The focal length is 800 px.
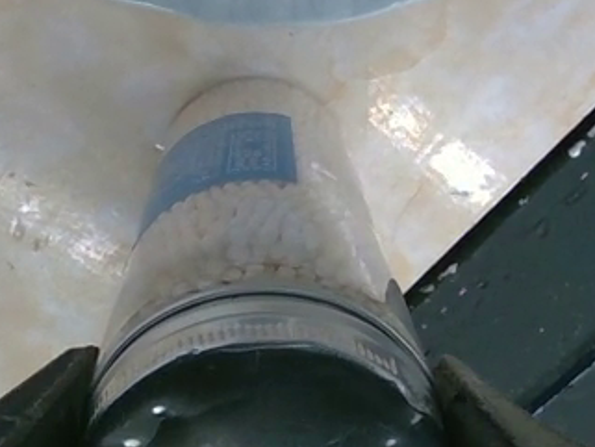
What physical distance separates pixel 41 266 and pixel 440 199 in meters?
0.134

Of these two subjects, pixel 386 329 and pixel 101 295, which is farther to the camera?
pixel 101 295

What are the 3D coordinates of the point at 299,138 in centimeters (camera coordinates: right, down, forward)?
(0.0, -2.0, 19.5)

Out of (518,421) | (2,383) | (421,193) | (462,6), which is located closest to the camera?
(518,421)

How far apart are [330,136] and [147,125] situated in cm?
6.1

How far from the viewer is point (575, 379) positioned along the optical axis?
0.930 feet

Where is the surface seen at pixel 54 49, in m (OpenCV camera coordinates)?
(-0.073, -0.052, 0.238)

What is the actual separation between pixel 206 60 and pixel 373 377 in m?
0.153

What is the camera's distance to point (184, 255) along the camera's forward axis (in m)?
0.139

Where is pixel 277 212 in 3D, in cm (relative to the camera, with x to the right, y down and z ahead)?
(-0.4, -0.2, 15.0)

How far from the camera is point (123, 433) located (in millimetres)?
111

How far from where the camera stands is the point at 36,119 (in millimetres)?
246

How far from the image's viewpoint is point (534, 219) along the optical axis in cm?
26.3

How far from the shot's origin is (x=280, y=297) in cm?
12.0

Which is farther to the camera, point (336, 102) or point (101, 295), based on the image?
point (101, 295)

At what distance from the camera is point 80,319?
274 millimetres

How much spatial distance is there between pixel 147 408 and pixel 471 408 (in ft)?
0.154

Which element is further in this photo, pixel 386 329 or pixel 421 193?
pixel 421 193

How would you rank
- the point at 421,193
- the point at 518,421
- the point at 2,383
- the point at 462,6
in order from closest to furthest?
the point at 518,421
the point at 462,6
the point at 421,193
the point at 2,383

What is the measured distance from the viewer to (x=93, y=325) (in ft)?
0.902

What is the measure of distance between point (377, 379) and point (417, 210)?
0.512 ft

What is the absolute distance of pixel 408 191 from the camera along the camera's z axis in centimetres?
26.0

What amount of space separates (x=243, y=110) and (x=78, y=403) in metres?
0.110
